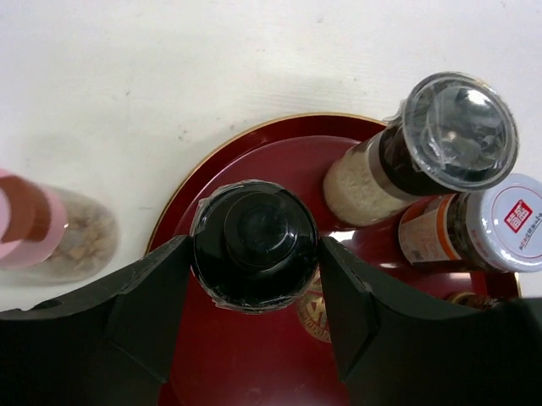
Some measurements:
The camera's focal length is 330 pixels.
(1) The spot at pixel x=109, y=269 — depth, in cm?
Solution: 24.9
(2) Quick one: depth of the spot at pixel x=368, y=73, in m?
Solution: 0.318
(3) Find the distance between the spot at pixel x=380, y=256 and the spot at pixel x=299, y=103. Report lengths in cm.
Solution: 15.3
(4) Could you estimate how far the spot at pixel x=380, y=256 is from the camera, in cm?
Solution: 28.1
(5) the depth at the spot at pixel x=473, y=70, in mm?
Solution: 338
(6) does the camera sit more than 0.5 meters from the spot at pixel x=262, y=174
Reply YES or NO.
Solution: NO.
